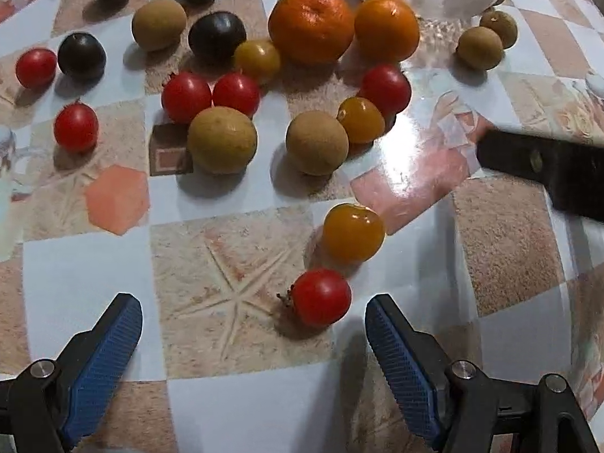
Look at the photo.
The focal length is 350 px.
<question>Would the claim 'the red cherry tomato @ <320, 297> sits to the left of the brown fruits from the camera's view' be a mistake?</question>
<answer>yes</answer>
<question>To avoid crossing, the arm entering from the image's right edge should take which object, the brown fruits or the red cherry tomato @ <320, 297>?</question>
<answer>the red cherry tomato</answer>
